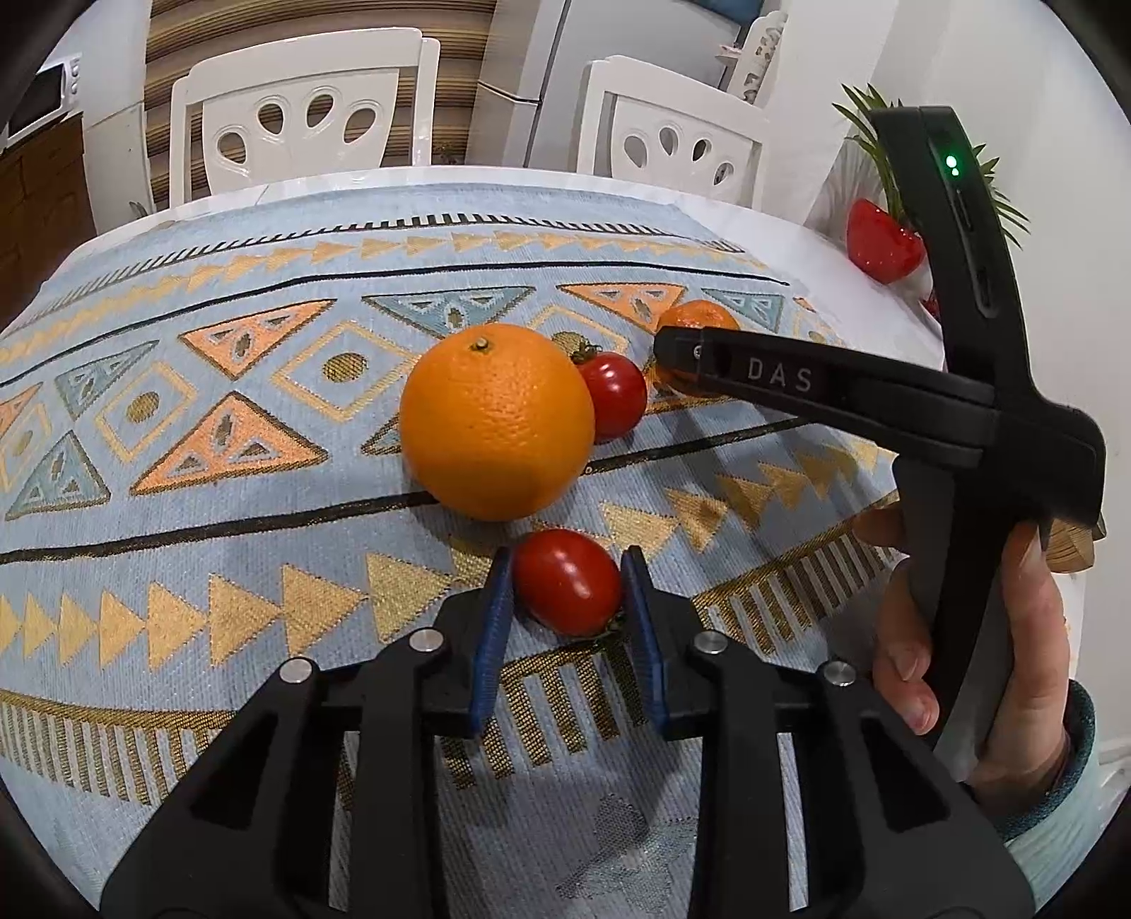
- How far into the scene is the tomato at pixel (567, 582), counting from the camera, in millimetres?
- Looks like 110 millimetres.
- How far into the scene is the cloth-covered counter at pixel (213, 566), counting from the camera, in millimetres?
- Looks like 101 millimetres.
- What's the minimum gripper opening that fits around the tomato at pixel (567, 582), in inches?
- My estimate is 1.3 inches.
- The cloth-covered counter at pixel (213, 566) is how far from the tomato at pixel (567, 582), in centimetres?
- It's about 11.2 centimetres.
